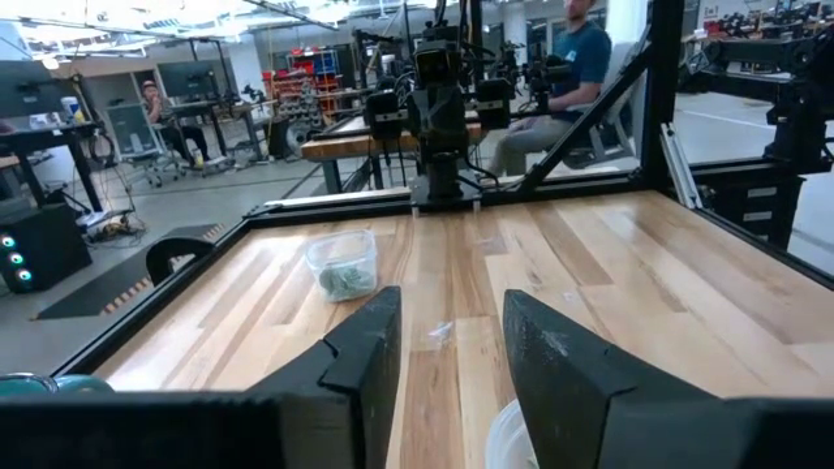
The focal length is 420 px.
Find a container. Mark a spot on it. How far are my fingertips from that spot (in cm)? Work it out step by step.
Where the fingertips would meet: at (459, 312), depth ≈ 11.0 cm
Container: at (340, 280), depth ≈ 48.9 cm
Ahead = object depth − fingertip depth = 48.9 − 11.0 = 37.9 cm
Right of the fingertips ≈ -10.2 cm
Down from the fingertips ≈ 3.0 cm
Total distance = √(ahead² + right² + down²) = √(37.9² + (-10.2)² + 3.0²) = 39.4 cm
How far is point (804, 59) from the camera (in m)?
0.693
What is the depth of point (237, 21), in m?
4.394
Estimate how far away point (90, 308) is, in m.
2.434
